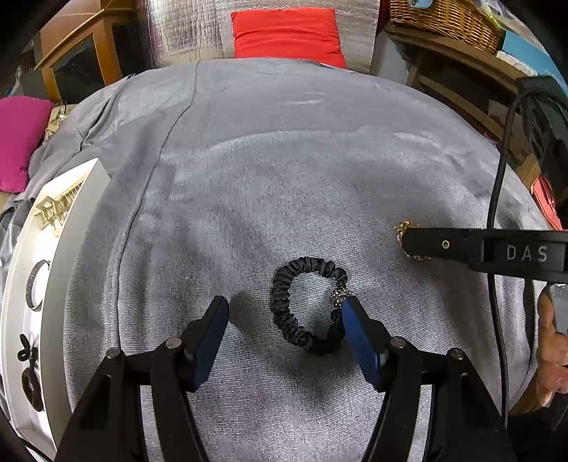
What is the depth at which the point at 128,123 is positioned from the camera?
33.2 centimetres

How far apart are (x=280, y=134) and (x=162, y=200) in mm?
152

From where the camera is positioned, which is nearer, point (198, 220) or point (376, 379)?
point (376, 379)

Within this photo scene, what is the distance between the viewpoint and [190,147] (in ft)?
0.79

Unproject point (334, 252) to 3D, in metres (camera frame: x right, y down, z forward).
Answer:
(0.035, 0.006, 0.148)

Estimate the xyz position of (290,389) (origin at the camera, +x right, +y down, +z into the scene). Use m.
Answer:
(0.004, 0.081, 0.102)

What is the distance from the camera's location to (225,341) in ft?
0.39

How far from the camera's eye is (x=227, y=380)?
0.345 feet

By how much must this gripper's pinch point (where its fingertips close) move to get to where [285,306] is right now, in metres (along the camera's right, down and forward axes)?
(0.002, 0.002, -0.006)

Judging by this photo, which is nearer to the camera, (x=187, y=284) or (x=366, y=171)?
(x=187, y=284)

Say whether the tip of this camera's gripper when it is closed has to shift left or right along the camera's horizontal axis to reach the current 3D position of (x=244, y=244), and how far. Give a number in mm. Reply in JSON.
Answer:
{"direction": "left", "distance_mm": 28}

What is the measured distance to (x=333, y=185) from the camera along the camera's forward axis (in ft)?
0.61

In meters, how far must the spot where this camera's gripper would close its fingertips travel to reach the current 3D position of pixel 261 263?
0.03

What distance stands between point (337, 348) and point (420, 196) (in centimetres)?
16.1

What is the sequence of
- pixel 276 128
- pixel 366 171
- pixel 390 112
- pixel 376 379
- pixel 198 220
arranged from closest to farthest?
pixel 376 379 < pixel 198 220 < pixel 366 171 < pixel 276 128 < pixel 390 112

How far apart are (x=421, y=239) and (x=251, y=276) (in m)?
0.11

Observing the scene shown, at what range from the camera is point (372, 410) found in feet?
0.30

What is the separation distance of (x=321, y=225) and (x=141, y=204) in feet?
0.57

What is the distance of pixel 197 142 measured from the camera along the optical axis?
245mm

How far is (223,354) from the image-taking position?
0.11 meters

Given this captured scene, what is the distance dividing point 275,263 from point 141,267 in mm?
103

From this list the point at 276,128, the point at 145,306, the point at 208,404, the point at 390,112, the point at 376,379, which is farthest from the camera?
the point at 390,112

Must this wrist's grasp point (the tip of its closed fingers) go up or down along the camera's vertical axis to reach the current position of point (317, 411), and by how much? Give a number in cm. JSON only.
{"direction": "down", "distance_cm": 5.9}

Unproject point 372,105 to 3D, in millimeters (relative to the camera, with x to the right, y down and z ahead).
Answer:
(160, -248, 310)

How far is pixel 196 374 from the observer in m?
0.06

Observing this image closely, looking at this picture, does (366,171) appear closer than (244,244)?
No

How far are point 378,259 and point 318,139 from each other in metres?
0.16
